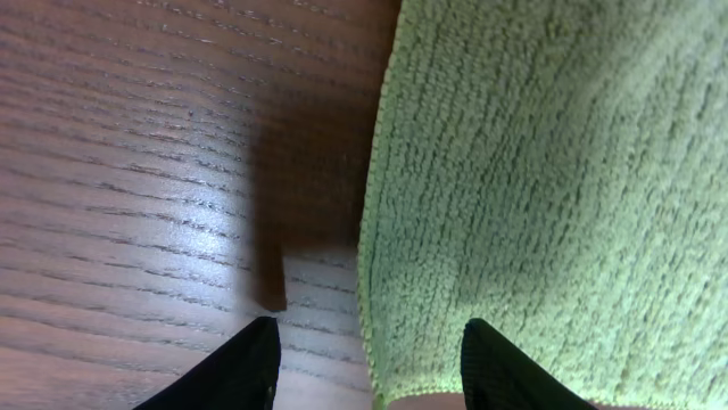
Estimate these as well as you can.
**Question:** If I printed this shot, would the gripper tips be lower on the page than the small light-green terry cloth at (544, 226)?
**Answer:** Yes.

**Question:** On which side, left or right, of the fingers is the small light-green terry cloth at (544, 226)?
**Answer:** The small light-green terry cloth at (544, 226)? right.

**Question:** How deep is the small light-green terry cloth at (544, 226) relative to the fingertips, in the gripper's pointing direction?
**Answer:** Estimated 20 millimeters.

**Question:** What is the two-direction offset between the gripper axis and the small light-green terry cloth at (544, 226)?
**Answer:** Move 51 millimeters right and 21 millimeters up.

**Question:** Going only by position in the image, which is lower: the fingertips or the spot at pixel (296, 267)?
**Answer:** The fingertips are lower in the image.

